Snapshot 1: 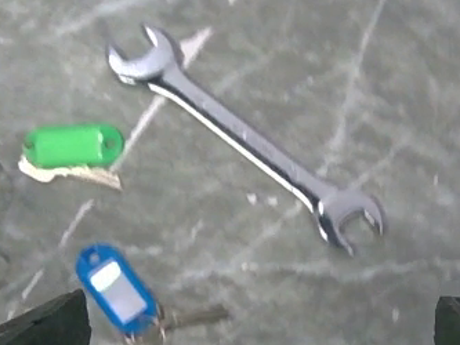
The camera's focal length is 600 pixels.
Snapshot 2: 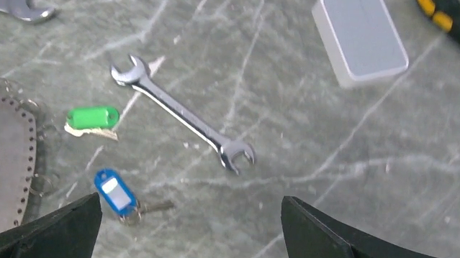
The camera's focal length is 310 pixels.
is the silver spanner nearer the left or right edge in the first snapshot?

Left.

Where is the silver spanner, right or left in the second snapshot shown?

Left.

